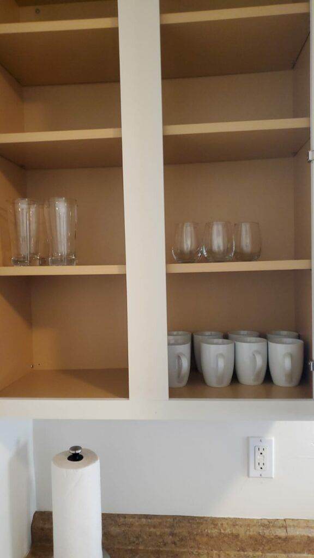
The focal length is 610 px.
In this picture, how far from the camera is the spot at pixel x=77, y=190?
approx. 5.2 ft
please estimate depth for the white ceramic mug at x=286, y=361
approx. 4.4 ft
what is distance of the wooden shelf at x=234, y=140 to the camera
approx. 4.5 ft
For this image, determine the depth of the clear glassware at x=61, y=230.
approx. 4.6 ft
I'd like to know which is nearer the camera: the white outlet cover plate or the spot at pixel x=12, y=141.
the spot at pixel x=12, y=141
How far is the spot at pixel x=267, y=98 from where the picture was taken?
approx. 5.0 ft
